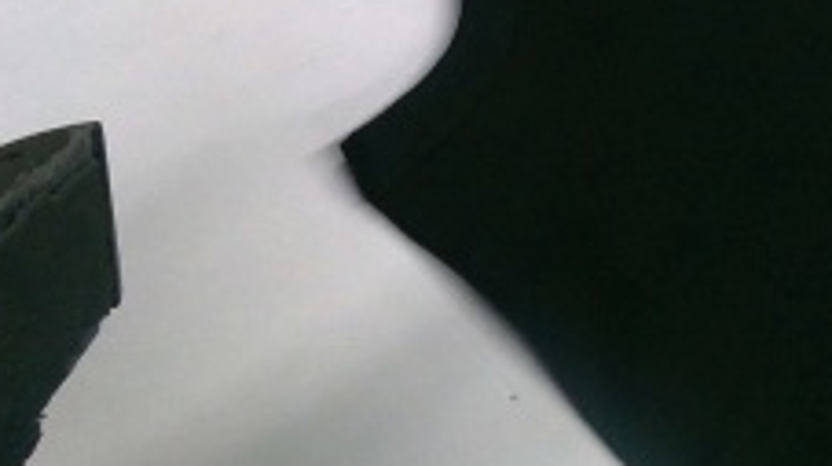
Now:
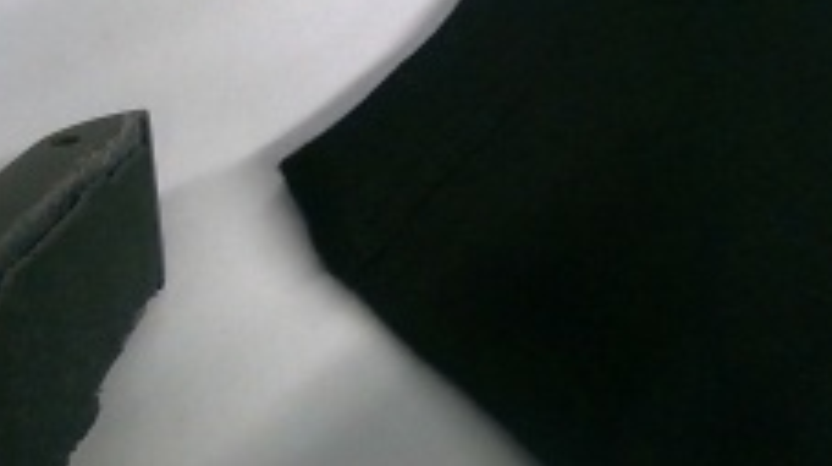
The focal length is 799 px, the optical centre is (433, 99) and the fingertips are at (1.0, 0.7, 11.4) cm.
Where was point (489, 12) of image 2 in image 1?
[451, 72]
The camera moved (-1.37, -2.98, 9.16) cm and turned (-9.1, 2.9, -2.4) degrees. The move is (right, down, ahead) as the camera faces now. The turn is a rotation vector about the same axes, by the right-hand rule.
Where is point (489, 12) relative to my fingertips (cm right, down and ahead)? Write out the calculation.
Match in image 1: (451, 72)
Lens distortion: small
Without the rotation = (451, 72) rotated by (9.1, -2.9, 2.4) degrees = (414, -57)
Disparity in x = 414 - 489 = -75 px
Pixels from centre = 414 - 433 = -19 px
Depth = (focal length * move right - pixels from centre * move ahead) / disparity = (799 * (-1.37) - (-19) * 9.16) / (-75) = (-1094.63 - (-174.04)) / (-75) = -920.59 / (-75) = 12.3 cm
Right of the camera = (x - centre x) * depth / focal length = (489 - 433) * 12.3 / 799 = 0.9 cm
Down from the camera = (y - centre y) * depth / focal length = (12 - 99) * 12.3 / 799 = -1.3 cm
From the fingertips = (right, down, depth) - fingertips = (0.9, -1.3, 12.3) - (1.0, 0.7, 11.4) = (-0.1, -2.0, 0.9) cm
Between the fingers? maybe
